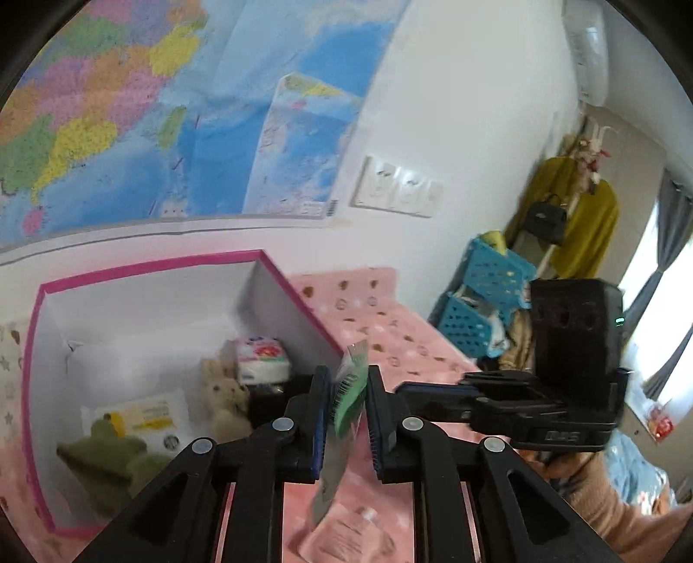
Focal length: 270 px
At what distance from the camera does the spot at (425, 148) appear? It's roughly 15.6 in from the lens.
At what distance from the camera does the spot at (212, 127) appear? It's roughly 7.7 in from the lens.
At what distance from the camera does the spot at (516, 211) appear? It's roughly 35.8 in from the lens.
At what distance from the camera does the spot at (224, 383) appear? It's roughly 9.0 in from the lens.
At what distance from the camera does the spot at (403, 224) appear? It's roughly 19.6 in from the lens.
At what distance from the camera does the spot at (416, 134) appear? It's roughly 14.3 in from the lens.
